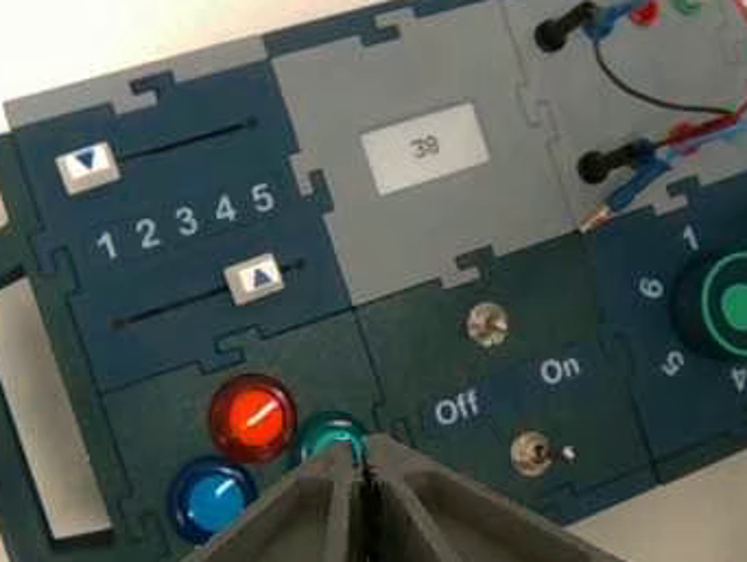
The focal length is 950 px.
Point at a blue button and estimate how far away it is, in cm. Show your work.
Location: (212, 493)
Endpoints: (176, 527), (238, 465)
Size in pixels = sqrt((238 - 176)^2 + (527 - 465)^2) = 88 px
Real size: about 3.0 cm
Distance from the camera = focal length * real size / size in pixels = 950 * 3.0 / 88 = 32.4 cm
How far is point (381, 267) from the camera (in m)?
0.363
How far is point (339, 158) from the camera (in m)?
0.362
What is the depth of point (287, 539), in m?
0.099
